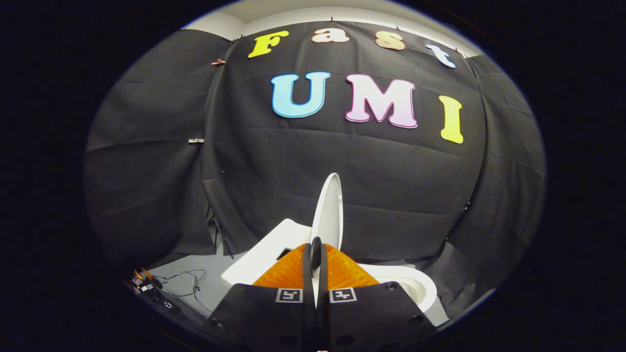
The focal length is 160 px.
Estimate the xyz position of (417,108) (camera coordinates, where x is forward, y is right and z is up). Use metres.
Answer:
(0.598, 0.497, 0.419)

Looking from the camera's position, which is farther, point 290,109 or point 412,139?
point 290,109

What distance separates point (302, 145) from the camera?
2.491 feet

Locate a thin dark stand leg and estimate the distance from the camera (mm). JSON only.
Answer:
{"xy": [223, 238], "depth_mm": 1001}

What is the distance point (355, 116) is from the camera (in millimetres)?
679

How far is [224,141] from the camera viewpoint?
0.830 meters

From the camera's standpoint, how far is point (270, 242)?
41.2cm

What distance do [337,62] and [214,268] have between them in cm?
178.2

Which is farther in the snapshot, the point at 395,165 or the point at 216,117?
the point at 216,117

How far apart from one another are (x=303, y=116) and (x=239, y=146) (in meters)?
0.422

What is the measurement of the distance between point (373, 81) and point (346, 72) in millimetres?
155

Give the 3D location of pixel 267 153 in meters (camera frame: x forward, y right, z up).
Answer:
(0.803, -0.262, 0.174)

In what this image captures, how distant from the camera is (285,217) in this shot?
897 mm

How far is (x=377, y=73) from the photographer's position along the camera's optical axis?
1.959ft

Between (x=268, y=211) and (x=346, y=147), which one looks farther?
(x=268, y=211)

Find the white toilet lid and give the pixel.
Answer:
(328, 210)

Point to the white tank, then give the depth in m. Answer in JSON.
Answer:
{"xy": [274, 249], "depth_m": 0.383}

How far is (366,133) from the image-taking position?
0.689 m

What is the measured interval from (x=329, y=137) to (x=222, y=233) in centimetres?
106.9

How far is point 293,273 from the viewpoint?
0.297ft
